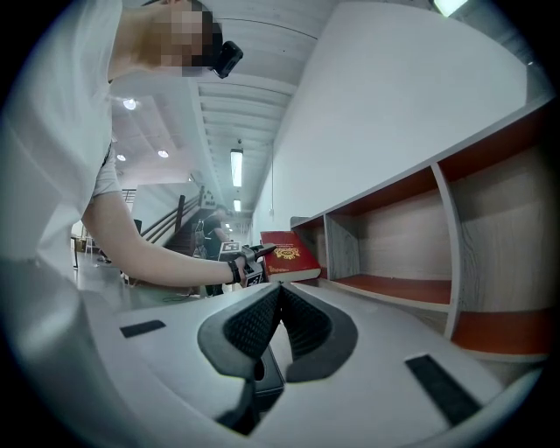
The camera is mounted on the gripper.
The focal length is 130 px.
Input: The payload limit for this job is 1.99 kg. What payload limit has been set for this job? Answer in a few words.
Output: 1.99 kg
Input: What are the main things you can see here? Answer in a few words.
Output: Person, book, shelf, gripper, ceiling lights
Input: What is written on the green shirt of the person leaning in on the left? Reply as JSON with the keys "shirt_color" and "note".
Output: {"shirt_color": "white", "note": "The shirt is white, not green, and no writing can be made out on it."}
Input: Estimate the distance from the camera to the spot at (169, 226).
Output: Maybe 3.73 m.
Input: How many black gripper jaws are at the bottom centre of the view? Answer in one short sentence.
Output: There are two black gripper jaws.
